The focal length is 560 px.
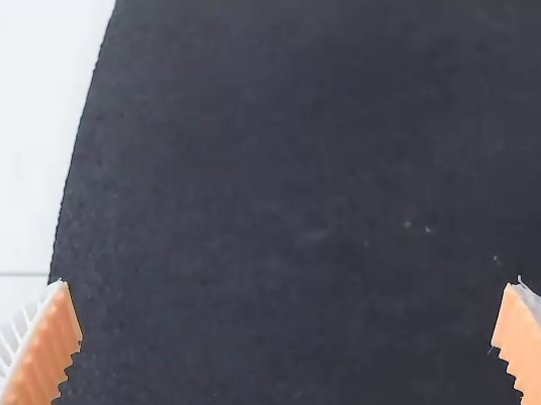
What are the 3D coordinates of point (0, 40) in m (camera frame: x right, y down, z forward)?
(-0.350, -0.208, 0.608)

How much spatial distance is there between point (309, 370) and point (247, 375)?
0.144 ft

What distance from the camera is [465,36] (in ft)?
1.731

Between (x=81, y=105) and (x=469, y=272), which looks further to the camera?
(x=81, y=105)

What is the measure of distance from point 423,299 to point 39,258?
31.9cm

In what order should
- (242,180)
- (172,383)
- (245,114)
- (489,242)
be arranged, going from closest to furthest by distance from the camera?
1. (172,383)
2. (489,242)
3. (242,180)
4. (245,114)

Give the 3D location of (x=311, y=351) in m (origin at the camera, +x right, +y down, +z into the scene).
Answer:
(0.029, 0.105, 0.379)

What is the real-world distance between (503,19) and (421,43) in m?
0.116

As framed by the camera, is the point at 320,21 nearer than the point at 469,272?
No

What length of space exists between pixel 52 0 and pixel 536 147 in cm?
59.8

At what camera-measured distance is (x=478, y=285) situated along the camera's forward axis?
0.393m

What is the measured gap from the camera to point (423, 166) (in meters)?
0.450

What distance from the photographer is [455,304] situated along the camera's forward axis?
0.387 meters

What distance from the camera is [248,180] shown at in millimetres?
455

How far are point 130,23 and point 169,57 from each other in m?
0.083

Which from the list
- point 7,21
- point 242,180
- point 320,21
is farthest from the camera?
point 7,21

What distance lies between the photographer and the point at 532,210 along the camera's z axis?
0.420 m

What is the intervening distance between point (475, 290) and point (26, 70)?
1.701 ft

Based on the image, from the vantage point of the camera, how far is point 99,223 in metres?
0.444

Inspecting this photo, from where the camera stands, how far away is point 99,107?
0.512 meters

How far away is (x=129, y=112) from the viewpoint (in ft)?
1.652

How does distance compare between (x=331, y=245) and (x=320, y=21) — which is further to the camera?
(x=320, y=21)

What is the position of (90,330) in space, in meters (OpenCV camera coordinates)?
(-0.138, 0.098, 0.397)
